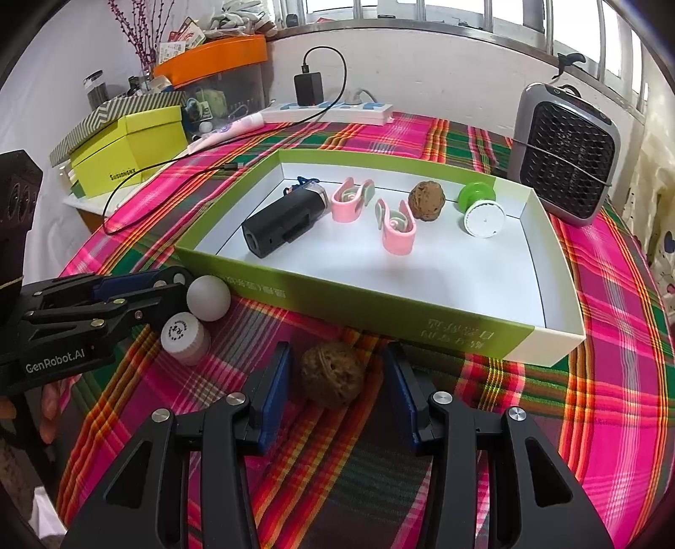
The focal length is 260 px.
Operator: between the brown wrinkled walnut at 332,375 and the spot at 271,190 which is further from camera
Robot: spot at 271,190
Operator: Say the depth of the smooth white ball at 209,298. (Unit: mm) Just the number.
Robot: 129
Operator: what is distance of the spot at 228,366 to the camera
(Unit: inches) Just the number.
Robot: 5.1
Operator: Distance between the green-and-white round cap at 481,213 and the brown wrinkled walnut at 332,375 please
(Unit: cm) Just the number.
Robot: 14.7
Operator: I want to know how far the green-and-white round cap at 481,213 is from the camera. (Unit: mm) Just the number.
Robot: 159
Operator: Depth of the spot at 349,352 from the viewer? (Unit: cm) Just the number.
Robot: 11.2
